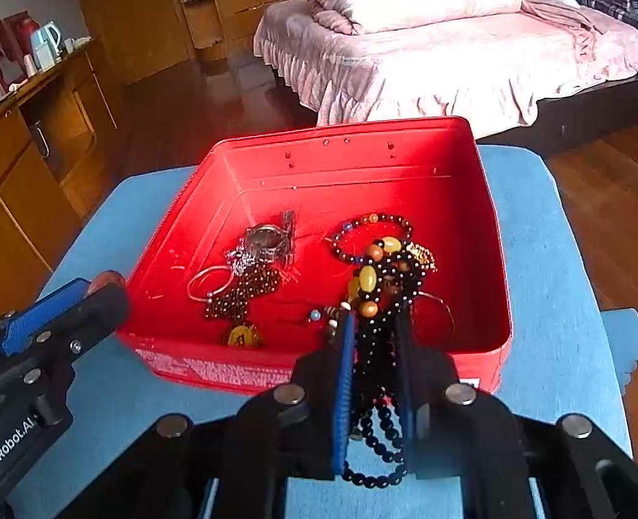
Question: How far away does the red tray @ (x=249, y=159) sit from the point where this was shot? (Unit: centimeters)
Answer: 37.6cm.

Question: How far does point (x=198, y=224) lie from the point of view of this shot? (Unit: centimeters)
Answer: 34.1cm.

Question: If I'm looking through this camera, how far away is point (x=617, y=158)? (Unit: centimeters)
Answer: 102.0cm.

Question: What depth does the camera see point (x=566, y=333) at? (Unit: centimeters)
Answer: 21.5cm.

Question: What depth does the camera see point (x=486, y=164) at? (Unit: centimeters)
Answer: 36.1cm.

